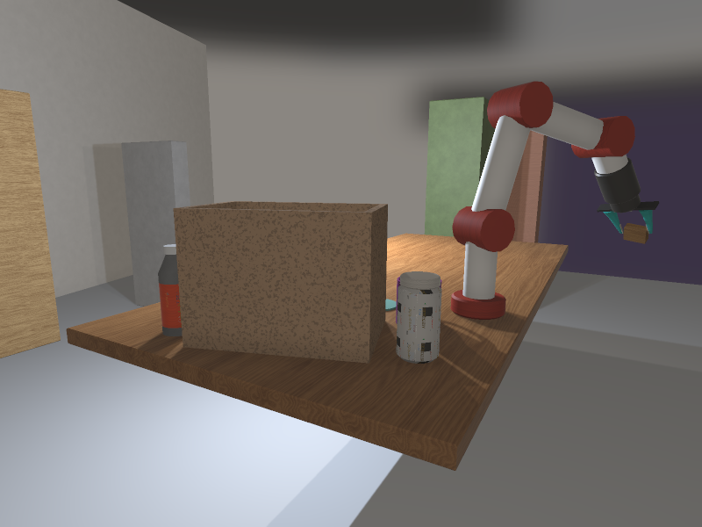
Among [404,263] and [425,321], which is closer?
[425,321]

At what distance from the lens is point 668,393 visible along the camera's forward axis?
6.687 ft

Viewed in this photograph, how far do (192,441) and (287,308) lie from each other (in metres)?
1.25

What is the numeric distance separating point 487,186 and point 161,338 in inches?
25.34

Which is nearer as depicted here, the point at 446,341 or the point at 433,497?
the point at 446,341

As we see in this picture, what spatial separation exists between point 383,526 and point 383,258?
89.8cm

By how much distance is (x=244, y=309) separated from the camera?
676 millimetres

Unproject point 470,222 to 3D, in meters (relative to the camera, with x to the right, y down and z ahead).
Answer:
(0.227, -0.077, 0.843)

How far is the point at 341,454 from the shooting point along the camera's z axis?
62.20 inches

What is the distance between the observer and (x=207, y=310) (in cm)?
68.8

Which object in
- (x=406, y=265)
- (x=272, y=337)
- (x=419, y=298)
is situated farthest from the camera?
(x=406, y=265)

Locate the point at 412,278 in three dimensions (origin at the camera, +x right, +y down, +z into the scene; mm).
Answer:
(88, 22, 631)

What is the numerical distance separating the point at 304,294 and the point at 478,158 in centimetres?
215.7

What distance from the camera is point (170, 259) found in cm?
74.1

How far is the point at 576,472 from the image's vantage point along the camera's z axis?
4.887 ft

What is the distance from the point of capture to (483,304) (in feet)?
2.77

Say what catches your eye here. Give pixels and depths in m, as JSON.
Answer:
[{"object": "jar", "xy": [419, 317], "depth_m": 0.633}, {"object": "block", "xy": [635, 233], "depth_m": 1.034}]

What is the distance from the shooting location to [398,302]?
2.147 feet
